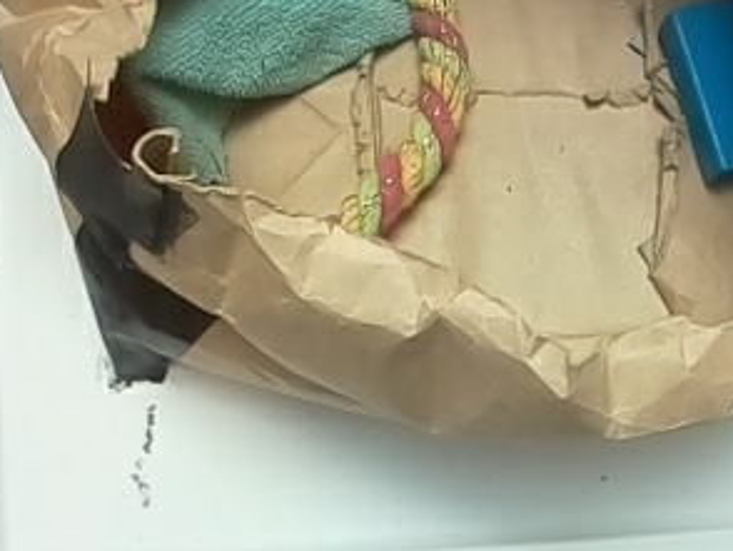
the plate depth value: Not found
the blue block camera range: 29 cm
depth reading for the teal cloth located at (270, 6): 30 cm
